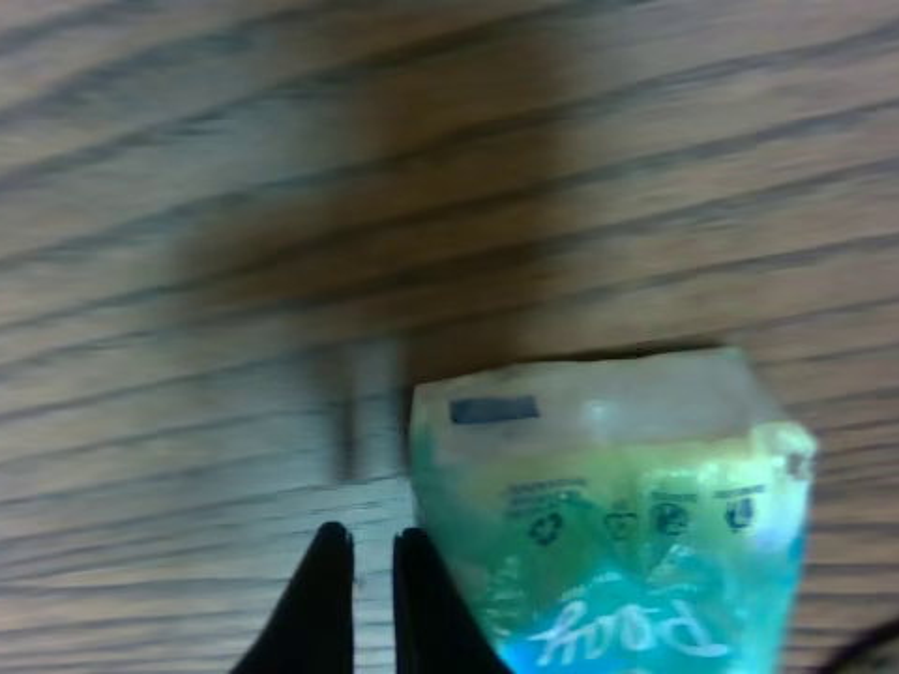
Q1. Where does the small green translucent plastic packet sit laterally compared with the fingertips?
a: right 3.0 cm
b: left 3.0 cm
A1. a

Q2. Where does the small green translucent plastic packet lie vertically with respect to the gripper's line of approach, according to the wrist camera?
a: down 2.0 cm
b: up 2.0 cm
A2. b

